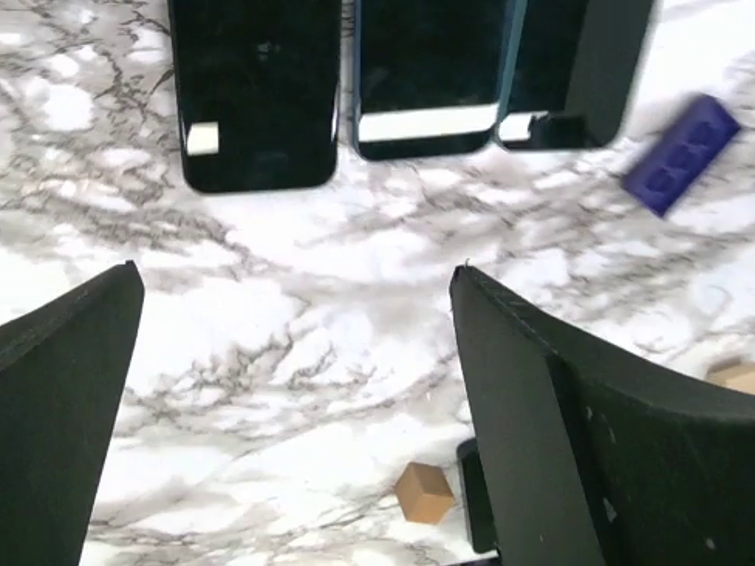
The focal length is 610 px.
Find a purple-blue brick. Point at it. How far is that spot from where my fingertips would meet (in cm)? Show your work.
Where the fingertips would meet: at (295, 280), depth ≈ 14.9 cm
Purple-blue brick: at (704, 130), depth ≈ 31.8 cm
Ahead = object depth − fingertip depth = 31.8 − 14.9 = 16.9 cm
Right of the fingertips ≈ 20.9 cm
Down from the fingertips ≈ -5.8 cm
Distance = √(ahead² + right² + down²) = √(16.9² + 20.9² + (-5.8)²) = 27.5 cm
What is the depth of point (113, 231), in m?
0.285
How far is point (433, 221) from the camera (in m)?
0.320
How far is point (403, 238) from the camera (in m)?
0.320
